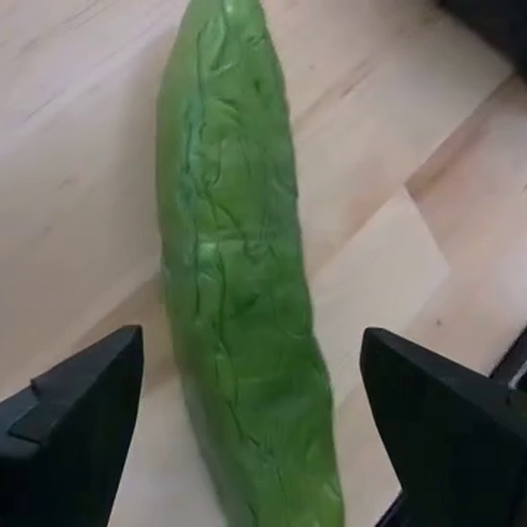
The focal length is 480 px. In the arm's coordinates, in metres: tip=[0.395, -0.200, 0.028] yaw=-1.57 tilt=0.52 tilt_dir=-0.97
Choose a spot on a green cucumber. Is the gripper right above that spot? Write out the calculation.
Green cucumber: pixel (237, 293)
Going straight down, the gripper lands at: (262, 350)
Offset right in the image ≈ -0.006 m
Offset up in the image ≈ 0.013 m
Image right, in the arm's axes = (cos(yaw), sin(yaw)) = (cos(-1.57), sin(-1.57)) = (0.001, -1.000)
Image up, in the arm's axes = (-sin(yaw), cos(yaw)) = (1.000, 0.001)
Move = offset right × image right + offset up × image up = -0.006 × (0.001, -1.000) + 0.013 × (1.000, 0.001) = (0.013, 0.006) m
New position = tip + move = (0.395, -0.200) + (0.013, 0.006) = (0.408, -0.194) m
Length of the move = √(0.013² + 0.006²) = 0.014 m
Lined up (within 0.02 m)? 0.014 < 0.02, so yes
